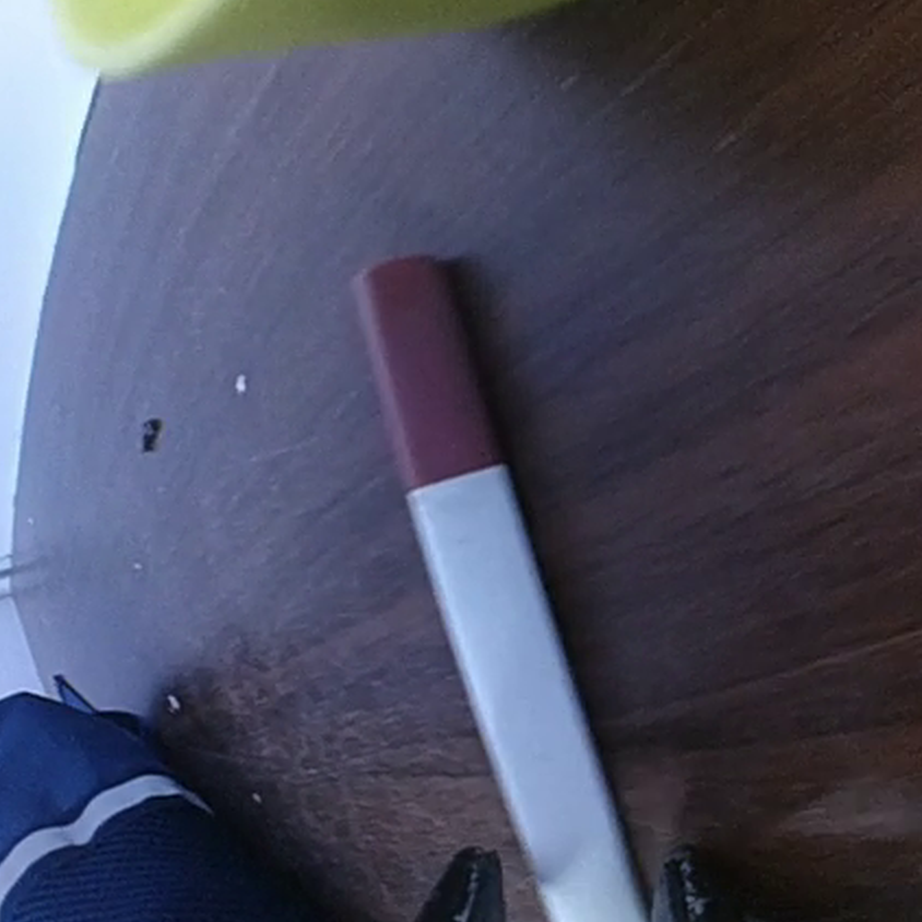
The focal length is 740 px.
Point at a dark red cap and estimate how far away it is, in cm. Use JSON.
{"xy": [435, 411], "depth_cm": 9.5}
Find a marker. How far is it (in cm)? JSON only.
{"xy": [464, 510], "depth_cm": 9.4}
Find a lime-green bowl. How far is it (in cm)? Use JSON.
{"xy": [129, 16], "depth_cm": 5.2}
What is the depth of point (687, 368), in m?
0.080
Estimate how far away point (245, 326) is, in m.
0.137
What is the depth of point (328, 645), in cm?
14.0
